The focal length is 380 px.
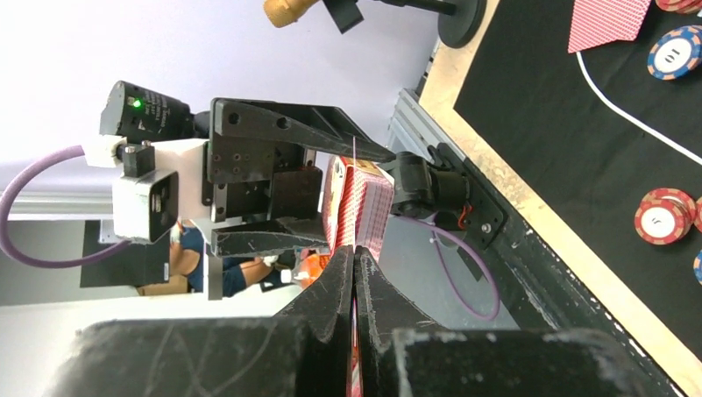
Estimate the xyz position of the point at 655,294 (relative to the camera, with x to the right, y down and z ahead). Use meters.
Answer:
(0.285, 0.089, 0.345)

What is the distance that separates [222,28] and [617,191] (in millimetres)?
609

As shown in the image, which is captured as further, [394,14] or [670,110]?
[394,14]

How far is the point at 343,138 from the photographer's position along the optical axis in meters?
0.28

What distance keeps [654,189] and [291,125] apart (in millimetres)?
338

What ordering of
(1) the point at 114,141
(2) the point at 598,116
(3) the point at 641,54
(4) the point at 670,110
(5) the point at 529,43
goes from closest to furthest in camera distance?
1. (1) the point at 114,141
2. (4) the point at 670,110
3. (3) the point at 641,54
4. (2) the point at 598,116
5. (5) the point at 529,43

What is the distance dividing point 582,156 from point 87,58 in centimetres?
72.4

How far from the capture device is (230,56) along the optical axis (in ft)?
2.18

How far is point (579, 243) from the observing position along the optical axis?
1.371 feet

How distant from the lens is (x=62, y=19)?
1.857 ft

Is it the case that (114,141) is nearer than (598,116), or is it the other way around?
(114,141)

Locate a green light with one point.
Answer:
(138, 102)

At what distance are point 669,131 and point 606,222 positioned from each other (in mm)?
104

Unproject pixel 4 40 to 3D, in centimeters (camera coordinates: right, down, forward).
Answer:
(-50.8, -23.1, 56.7)

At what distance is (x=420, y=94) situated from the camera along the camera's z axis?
2.506ft

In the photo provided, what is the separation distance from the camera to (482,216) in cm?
55.7

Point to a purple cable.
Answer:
(72, 153)

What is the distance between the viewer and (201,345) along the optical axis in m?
0.03

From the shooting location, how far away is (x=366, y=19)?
0.68 meters
